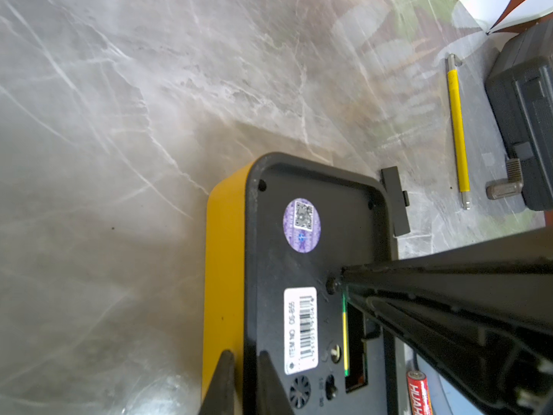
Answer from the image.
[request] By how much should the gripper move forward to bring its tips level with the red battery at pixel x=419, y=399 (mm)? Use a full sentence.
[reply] Measured along the approach axis, the fingertips are short of the red battery at pixel x=419, y=399 by 59mm.
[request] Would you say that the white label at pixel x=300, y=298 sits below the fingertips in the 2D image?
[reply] No.
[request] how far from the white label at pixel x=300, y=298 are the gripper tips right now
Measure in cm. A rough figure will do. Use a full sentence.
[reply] From the end effector fingertips to the white label at pixel x=300, y=298 it is 4cm.
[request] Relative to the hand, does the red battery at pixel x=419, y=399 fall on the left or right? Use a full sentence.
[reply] Relative to the gripper, the red battery at pixel x=419, y=399 is on the right.
